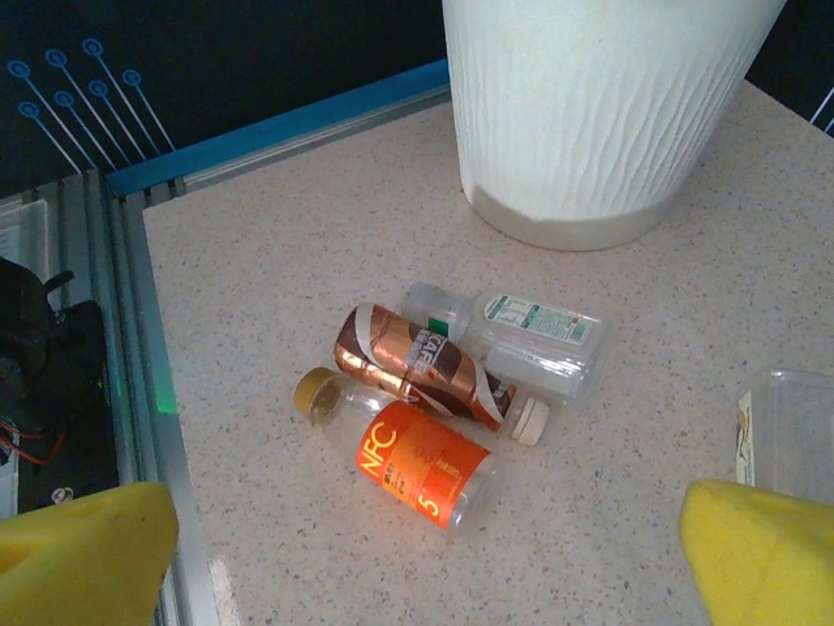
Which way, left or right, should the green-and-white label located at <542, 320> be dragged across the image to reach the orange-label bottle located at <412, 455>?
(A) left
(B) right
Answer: (A) left
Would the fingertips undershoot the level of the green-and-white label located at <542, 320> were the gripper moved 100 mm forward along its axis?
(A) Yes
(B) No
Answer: (A) Yes
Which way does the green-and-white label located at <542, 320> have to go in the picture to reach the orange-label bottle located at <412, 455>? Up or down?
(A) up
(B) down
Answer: (B) down
